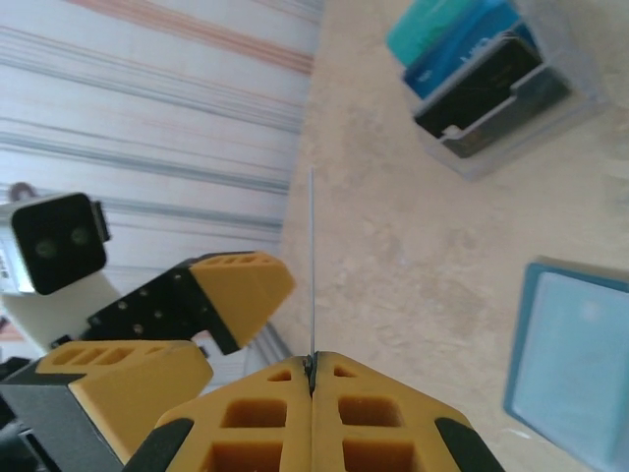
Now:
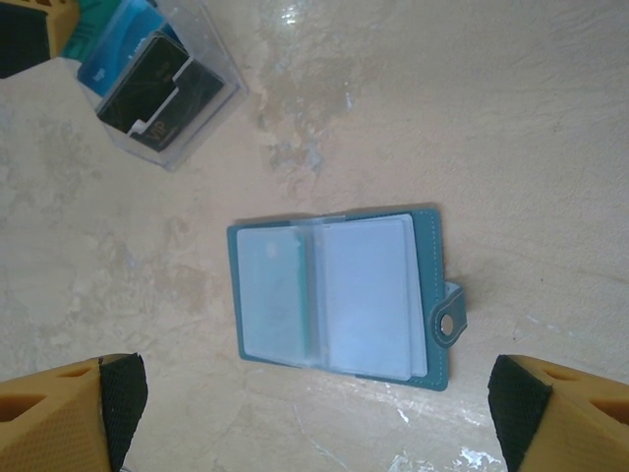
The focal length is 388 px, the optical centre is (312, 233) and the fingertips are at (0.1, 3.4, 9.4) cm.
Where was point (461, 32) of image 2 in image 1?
out of view
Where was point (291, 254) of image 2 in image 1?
[622, 330]
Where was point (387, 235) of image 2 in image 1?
out of view
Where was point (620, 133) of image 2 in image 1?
out of view
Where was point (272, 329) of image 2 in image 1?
[562, 404]
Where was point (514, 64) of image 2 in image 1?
out of view
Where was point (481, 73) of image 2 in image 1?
out of view
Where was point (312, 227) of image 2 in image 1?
out of view
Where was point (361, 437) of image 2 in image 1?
out of view
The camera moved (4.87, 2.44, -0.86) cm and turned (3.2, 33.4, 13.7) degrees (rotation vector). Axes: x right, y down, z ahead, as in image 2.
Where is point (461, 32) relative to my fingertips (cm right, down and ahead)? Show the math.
Match in image 1: out of view, so can't triangulate
Depth ≈ 21.2 cm
Right of the camera = (x - centre x) · depth / focal length = (461 - 312) · 21.2 / 388 = 8.1 cm
Down from the camera = (y - centre y) · depth / focal length = (32 - 233) · 21.2 / 388 = -11.0 cm
Offset = (right, down, depth) - fingertips = (8.1, -11.0, 21.2) - (0.1, 3.4, 9.4) = (8.0, -14.4, 11.8) cm
Between the fingers? no
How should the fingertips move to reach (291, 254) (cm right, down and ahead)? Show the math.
Match in image 1: (622, 330)
Lens distortion: small
Without the rotation = (622, 330) rotated by (-3.2, -33.4, -13.7) degrees = (363, 293)
Disparity in x = 363 - 291 = 72 px
Pixels from centre = 363 - 312 = 51 px
Depth = (focal length · move right - pixels from centre · move ahead) / disparity = (388 · 4.87 - 51 · (-0.86)) / 72 = (1889.56 - (-43.86)) / 72 = 1933.42 / 72 = 26.9 cm
Right of the camera = (x - centre x) · depth / focal length = (291 - 312) · 26.9 / 388 = -1.5 cm
Down from the camera = (y - centre y) · depth / focal length = (254 - 233) · 26.9 / 388 = 1.5 cm
Offset = (right, down, depth) - fingertips = (-1.5, 1.5, 26.9) - (0.1, 3.4, 9.4) = (-1.6, -1.9, 17.5) cm
Between the fingers? no
